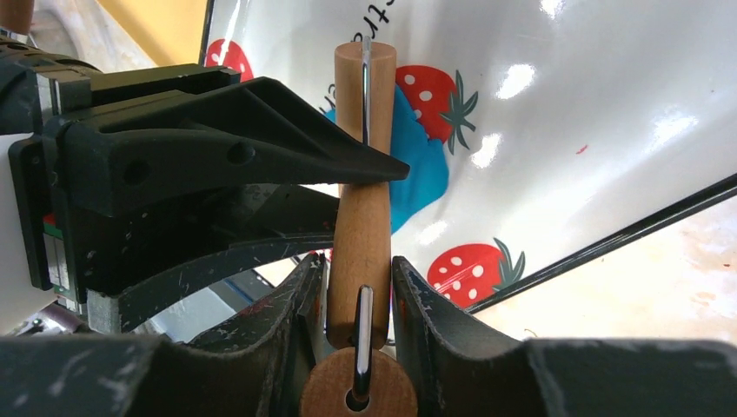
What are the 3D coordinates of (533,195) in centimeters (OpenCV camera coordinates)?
(8.5, -0.8, 19.3)

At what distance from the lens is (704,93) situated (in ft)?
0.44

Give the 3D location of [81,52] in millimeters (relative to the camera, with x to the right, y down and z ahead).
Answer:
(-337, -186, 435)

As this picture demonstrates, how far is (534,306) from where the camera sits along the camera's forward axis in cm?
23.1

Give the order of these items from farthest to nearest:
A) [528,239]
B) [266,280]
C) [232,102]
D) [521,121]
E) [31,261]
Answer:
1. [266,280]
2. [528,239]
3. [521,121]
4. [232,102]
5. [31,261]

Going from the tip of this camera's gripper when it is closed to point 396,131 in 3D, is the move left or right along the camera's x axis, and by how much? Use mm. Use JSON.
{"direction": "right", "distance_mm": 21}

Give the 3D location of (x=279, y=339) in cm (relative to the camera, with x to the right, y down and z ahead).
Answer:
(-1.7, 2.4, 7.1)

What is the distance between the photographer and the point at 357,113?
172 millimetres

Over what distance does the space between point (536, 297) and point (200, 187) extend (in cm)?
19.9

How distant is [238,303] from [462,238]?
0.38 meters

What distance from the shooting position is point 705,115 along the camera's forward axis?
138 mm

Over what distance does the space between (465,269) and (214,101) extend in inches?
7.09

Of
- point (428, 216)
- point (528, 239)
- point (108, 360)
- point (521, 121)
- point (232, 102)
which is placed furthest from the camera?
point (428, 216)

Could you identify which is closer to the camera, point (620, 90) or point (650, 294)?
point (620, 90)

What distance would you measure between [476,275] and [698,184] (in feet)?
0.40

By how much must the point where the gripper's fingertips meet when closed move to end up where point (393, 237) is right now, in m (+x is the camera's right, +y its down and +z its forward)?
(0.022, -0.001, 0.121)

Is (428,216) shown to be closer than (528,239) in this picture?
No

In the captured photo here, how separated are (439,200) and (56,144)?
0.18 m

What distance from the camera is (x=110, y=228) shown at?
0.11 metres

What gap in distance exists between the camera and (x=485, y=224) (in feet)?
0.72

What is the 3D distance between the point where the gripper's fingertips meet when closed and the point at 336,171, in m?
0.04

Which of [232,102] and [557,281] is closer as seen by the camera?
[232,102]

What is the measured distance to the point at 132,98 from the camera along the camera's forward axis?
0.12 metres

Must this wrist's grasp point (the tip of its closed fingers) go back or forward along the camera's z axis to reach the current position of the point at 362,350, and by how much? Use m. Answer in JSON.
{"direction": "back", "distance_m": 0.057}

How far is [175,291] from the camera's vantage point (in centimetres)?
13.4

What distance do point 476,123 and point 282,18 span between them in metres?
0.14

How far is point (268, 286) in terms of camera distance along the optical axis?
1.441ft
